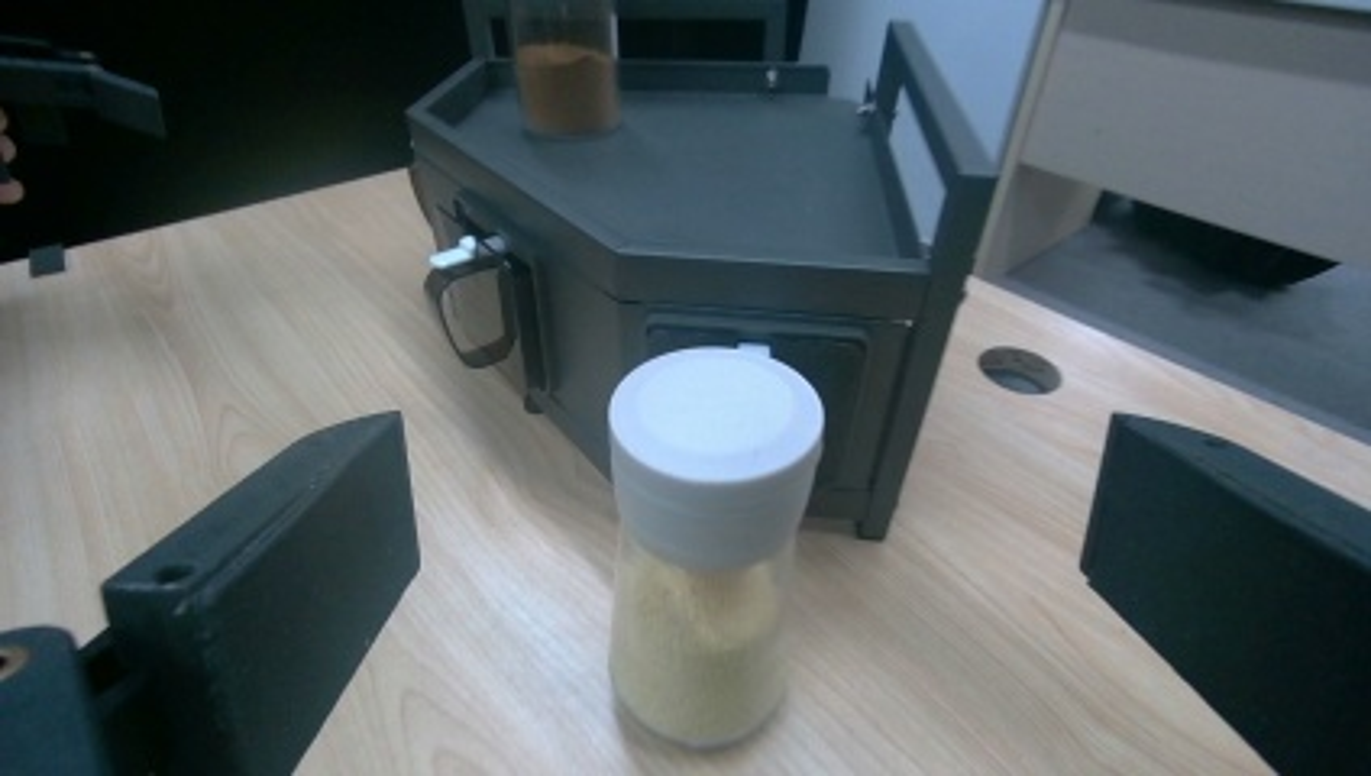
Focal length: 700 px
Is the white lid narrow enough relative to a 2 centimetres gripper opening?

no

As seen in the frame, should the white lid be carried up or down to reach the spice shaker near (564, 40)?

up

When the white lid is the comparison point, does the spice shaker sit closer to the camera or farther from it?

farther

